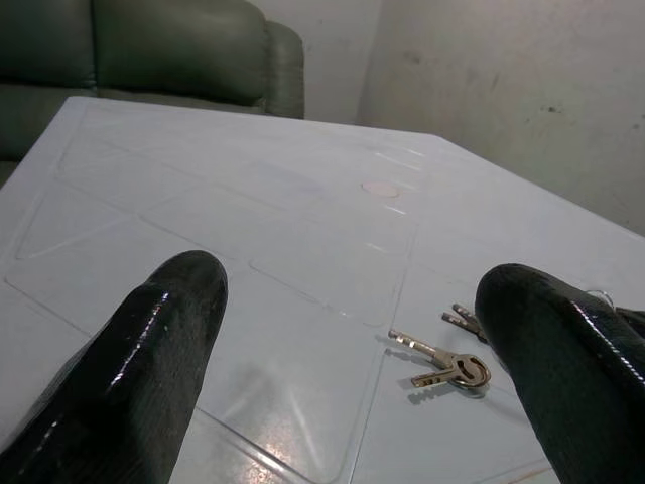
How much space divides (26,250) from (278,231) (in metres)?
0.178

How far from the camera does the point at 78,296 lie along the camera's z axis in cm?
23.0

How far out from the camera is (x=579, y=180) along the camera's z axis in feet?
3.178

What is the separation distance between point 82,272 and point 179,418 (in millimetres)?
216

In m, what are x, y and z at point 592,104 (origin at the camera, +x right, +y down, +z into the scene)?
(0.600, -0.305, 0.946)

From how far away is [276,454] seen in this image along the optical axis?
16.7 centimetres

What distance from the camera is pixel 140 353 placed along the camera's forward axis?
0.062m

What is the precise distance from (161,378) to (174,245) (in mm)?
252

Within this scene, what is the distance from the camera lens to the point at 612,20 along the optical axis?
905 millimetres

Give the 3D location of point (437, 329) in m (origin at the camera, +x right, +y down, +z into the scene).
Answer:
(0.071, 0.059, 0.269)

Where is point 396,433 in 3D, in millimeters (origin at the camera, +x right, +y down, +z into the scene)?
(31, 89, 189)

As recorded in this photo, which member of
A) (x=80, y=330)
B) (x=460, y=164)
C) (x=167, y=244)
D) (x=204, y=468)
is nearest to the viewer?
(x=204, y=468)

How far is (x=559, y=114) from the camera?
1017mm

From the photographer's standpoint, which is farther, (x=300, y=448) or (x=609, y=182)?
(x=609, y=182)

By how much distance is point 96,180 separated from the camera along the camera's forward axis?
0.382m

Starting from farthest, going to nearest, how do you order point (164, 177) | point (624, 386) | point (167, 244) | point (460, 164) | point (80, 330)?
point (460, 164)
point (164, 177)
point (167, 244)
point (80, 330)
point (624, 386)

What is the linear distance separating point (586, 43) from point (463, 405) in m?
1.054

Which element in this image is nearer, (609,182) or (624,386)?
(624,386)

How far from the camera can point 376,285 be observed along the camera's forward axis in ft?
1.000

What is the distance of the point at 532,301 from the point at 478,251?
33.7 cm

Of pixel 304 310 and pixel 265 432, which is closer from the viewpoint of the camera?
pixel 265 432

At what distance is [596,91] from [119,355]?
1.135m

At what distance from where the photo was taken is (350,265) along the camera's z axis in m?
0.325
